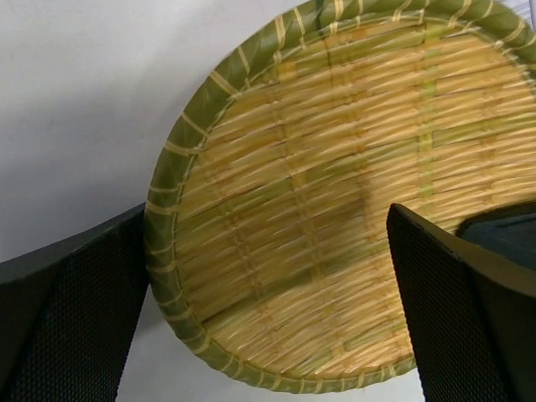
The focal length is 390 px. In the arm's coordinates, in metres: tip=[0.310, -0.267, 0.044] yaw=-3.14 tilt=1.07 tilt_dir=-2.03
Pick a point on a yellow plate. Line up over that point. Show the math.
Yellow plate: pixel (370, 161)
Spot straight below the gripper: (273, 210)
Error right in the image: about 0.021 m
Error up in the image: about 0.018 m
Image right, in the arm's axes = (cos(yaw), sin(yaw)) = (cos(-3.14), sin(-3.14)) = (-1.000, -0.002)
Image up, in the arm's axes = (-sin(yaw), cos(yaw)) = (0.002, -1.000)
Move = error right * image right + error up * image up = 0.021 * (-1.000, -0.002) + 0.018 * (0.002, -1.000) = (-0.021, -0.018) m
Goal = tip + move = (0.310, -0.267) + (-0.021, -0.018) = (0.289, -0.285) m
Length of the move = sqrt((-0.021)^2 + (-0.018)^2) = 0.028 m
Lined up already (within 0.02 m)? 0.028 >= 0.02, so no
